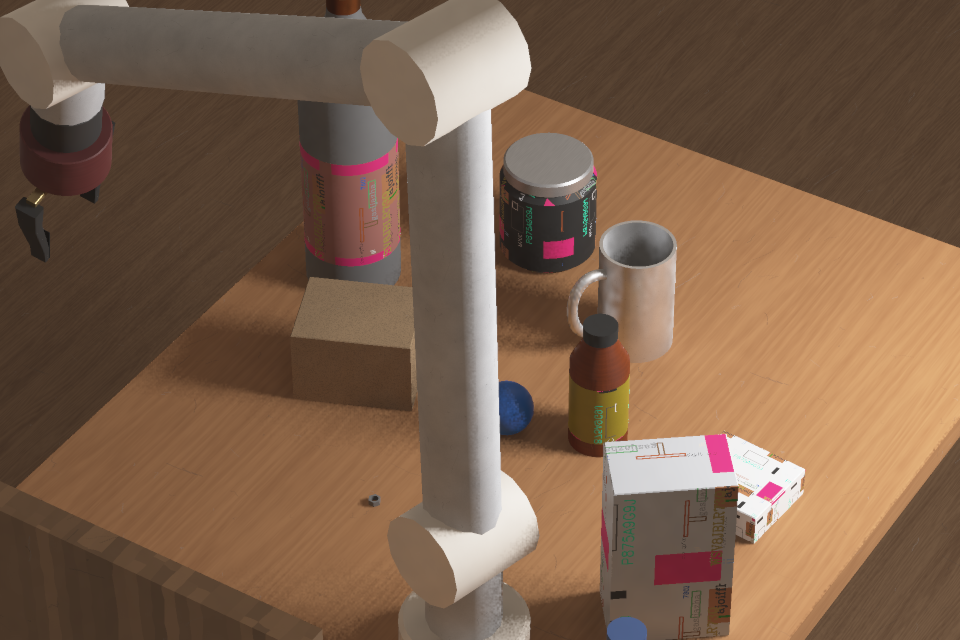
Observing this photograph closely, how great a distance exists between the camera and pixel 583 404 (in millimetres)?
2730

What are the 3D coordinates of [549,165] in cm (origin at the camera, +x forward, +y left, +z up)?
(291.2, -6.3, 14.1)

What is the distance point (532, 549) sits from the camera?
2.521m

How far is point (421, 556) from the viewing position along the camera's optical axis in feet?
8.152

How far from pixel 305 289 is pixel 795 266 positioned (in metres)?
0.468

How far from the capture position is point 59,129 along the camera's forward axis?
2635 millimetres

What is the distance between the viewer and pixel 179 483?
2741 mm

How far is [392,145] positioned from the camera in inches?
112.07

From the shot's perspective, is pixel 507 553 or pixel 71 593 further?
pixel 507 553

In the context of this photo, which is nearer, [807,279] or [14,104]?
[807,279]

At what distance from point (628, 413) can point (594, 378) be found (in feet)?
0.229

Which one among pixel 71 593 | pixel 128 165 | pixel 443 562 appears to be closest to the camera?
pixel 71 593

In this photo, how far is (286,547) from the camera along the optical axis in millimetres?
2681

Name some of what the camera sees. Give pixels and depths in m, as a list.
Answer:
- bottle [598,387]: 2.713 m
- jar [547,203]: 2.899 m

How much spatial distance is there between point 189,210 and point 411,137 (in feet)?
6.539

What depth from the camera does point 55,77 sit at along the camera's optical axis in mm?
2542

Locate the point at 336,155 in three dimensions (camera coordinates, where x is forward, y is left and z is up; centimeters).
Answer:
(282.3, 12.7, 14.5)

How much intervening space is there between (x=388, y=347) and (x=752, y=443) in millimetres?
327
